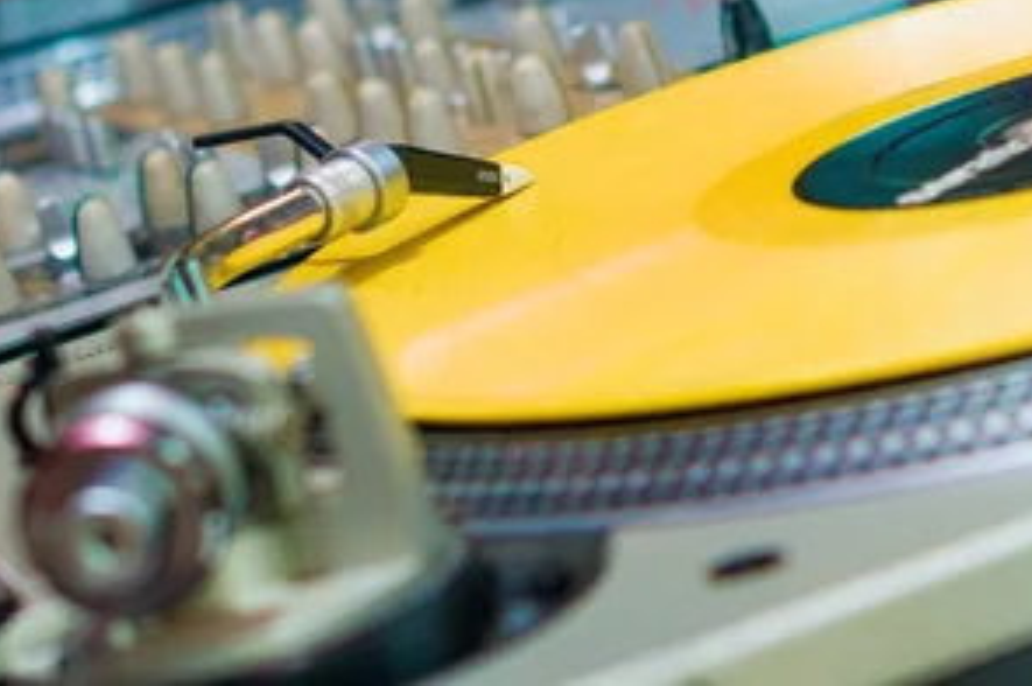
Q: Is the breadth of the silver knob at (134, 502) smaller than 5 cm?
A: Yes.
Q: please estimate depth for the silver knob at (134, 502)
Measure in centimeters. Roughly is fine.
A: 64 cm.
